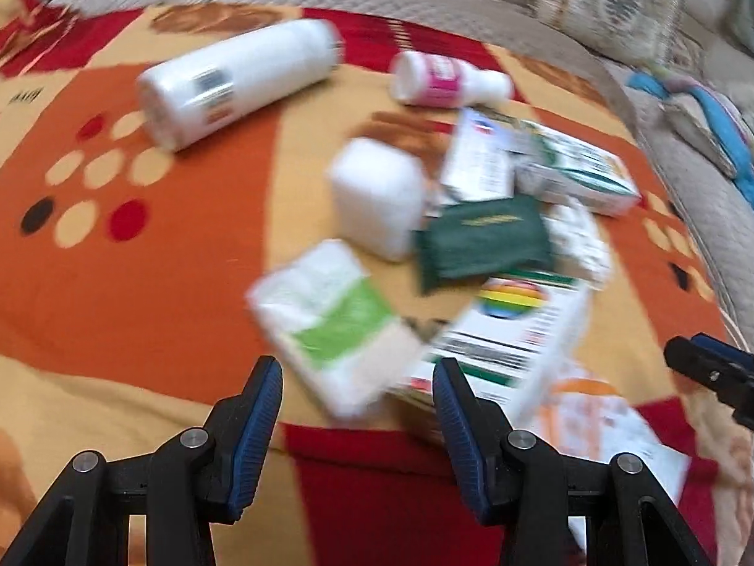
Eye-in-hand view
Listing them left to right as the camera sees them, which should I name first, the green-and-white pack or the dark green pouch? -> The green-and-white pack
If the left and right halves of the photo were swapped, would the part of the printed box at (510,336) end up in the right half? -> No
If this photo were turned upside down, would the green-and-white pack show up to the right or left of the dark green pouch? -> Right
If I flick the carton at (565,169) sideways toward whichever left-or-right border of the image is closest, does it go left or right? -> Right
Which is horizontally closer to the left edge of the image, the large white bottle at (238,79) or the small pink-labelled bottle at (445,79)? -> The large white bottle
